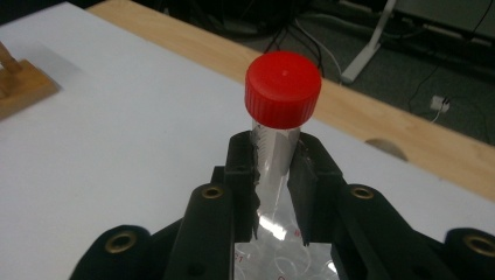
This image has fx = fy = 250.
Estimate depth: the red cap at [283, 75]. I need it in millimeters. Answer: 56
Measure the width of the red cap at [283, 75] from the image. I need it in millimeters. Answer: 16
